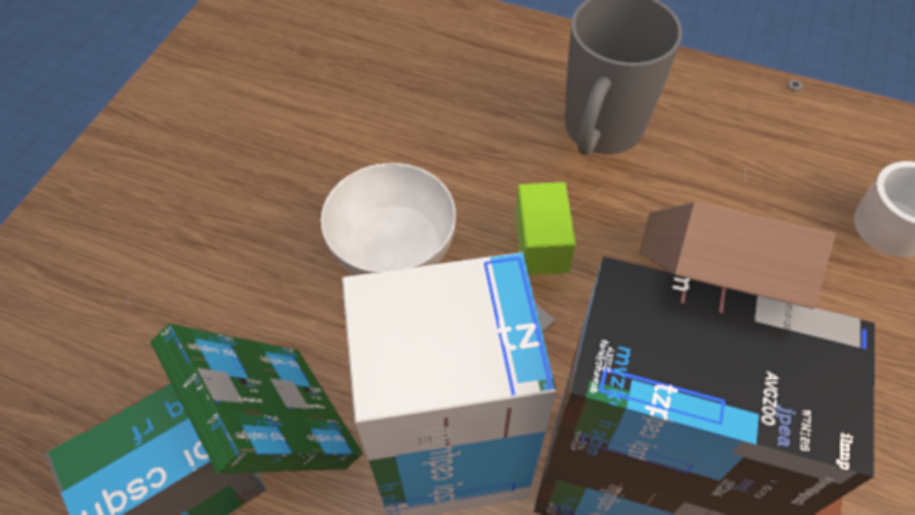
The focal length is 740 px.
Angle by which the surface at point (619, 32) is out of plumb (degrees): 3
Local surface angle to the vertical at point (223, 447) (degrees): 61
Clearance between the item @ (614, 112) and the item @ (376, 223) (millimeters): 102
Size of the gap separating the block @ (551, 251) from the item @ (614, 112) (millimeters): 31
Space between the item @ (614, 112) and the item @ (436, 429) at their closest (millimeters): 180
